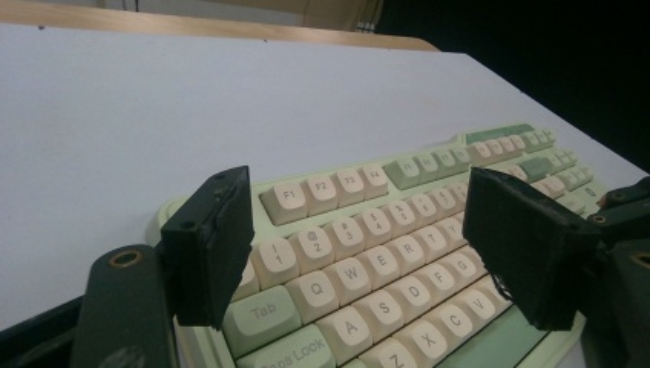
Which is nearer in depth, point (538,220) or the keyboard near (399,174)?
point (538,220)
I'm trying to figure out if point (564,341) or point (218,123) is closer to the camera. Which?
point (564,341)
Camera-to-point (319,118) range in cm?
about 29.1 centimeters
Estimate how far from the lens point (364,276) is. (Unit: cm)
about 14.7 centimeters
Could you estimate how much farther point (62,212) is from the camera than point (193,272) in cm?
about 9.2 centimeters
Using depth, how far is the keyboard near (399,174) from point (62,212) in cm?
about 17.9 centimeters
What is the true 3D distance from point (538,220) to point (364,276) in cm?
about 8.5 centimeters
